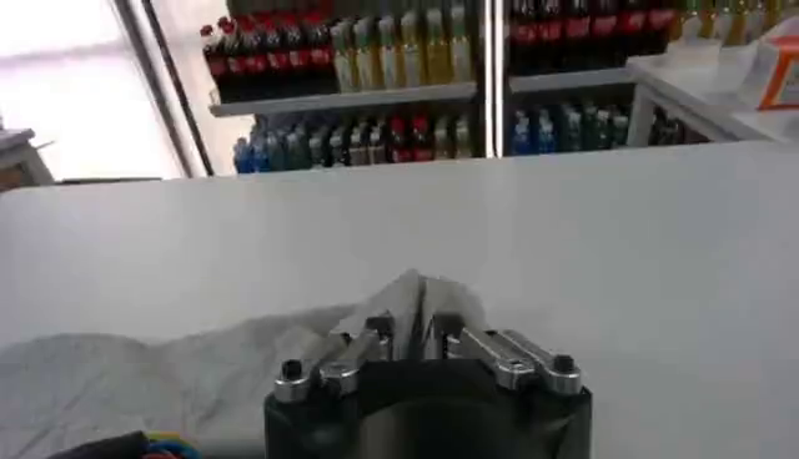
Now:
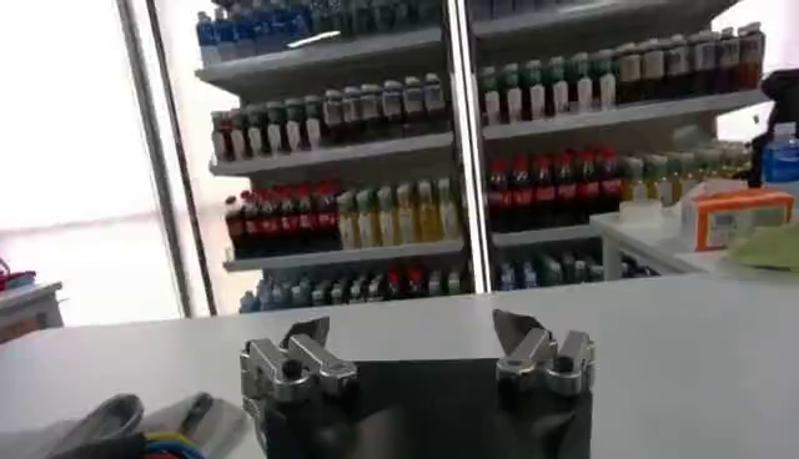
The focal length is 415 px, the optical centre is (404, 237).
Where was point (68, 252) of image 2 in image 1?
[37, 90]
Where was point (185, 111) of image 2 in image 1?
out of view
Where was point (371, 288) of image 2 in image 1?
[372, 137]
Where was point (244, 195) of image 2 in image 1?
[221, 24]
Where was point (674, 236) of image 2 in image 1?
[733, 89]
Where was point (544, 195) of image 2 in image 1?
[577, 29]
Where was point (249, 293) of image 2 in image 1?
[242, 140]
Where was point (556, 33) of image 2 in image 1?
out of view
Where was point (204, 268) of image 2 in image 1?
[187, 111]
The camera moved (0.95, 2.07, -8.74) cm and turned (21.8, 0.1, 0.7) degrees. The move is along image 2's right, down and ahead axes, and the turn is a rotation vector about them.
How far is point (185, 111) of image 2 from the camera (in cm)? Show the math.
In image 1: out of view, so can't triangulate
Depth by eye ≈ 212.2 cm
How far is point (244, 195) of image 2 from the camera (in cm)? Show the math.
In image 1: (221, 24)
Lens distortion: small
Without the rotation = (221, 24) rotated by (-21.8, -0.1, -0.7) degrees = (238, 200)
Parallax in x = 238 − 244 = -6 px, too small to triangulate
Depth by eye ≈ 163.5 cm
